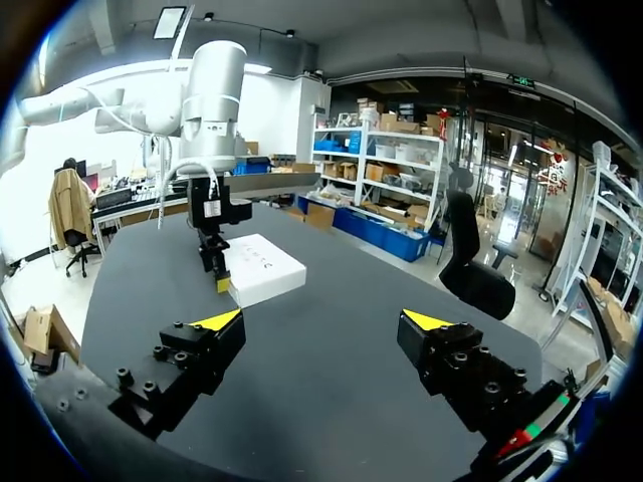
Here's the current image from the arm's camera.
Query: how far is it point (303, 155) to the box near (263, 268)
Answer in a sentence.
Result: Between point (303, 155) and the box near (263, 268), the distance is 3.777 m.
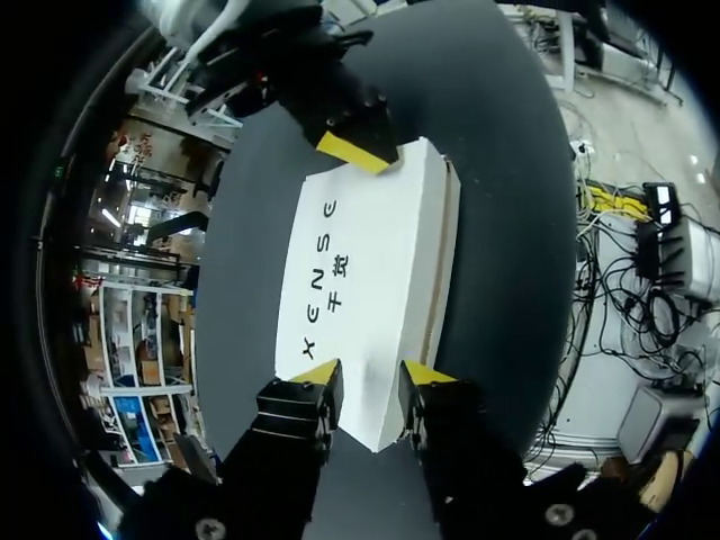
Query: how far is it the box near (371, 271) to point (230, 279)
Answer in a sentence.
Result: Between the box near (371, 271) and point (230, 279), the distance is 0.359 m.
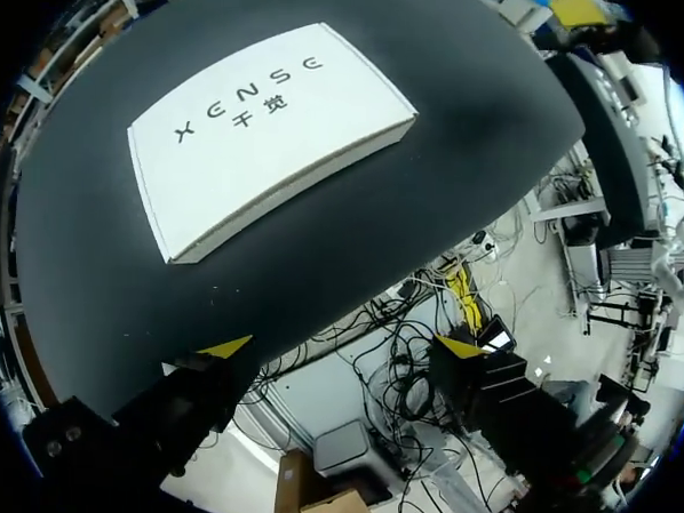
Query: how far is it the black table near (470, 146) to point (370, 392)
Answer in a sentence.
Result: Between the black table near (470, 146) and point (370, 392), the distance is 0.902 m.
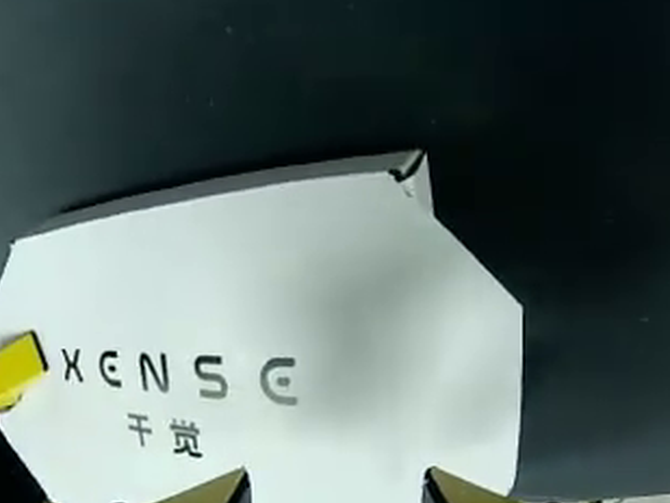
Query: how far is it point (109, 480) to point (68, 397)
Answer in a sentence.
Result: Between point (109, 480) and point (68, 397), the distance is 0.045 m.
